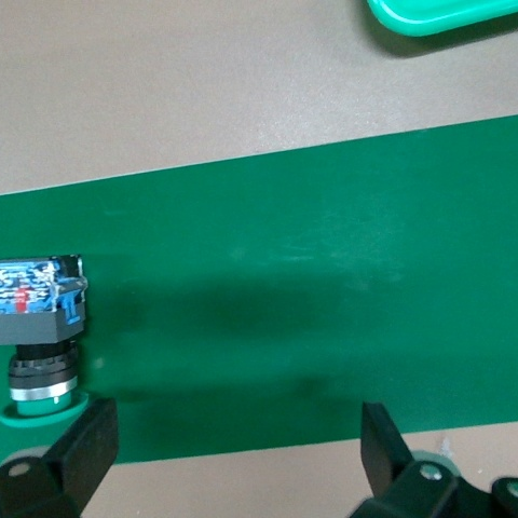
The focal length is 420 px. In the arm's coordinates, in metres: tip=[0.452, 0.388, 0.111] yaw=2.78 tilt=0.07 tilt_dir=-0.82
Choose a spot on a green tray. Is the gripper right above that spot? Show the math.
Green tray: pixel (408, 16)
Spot straight below the gripper: (253, 374)
Offset right in the picture ~ 0.085 m
Offset up in the picture ~ 0.189 m
Picture right, in the arm's axes = (cos(yaw), sin(yaw)) = (cos(2.78), sin(2.78)) = (-0.935, 0.354)
Picture up, in the arm's axes = (-sin(yaw), cos(yaw)) = (-0.354, -0.935)
Move = offset right * picture right + offset up * picture up = 0.085 * (-0.935, 0.354) + 0.189 * (-0.354, -0.935) = (-0.146, -0.147) m
Goal = tip + move = (0.452, 0.388) + (-0.146, -0.147) = (0.306, 0.241) m
Distance to move = sqrt((-0.146)**2 + (-0.147)**2) = 0.207 m
Lined up (within 0.02 m)? 0.207 >= 0.02, so no
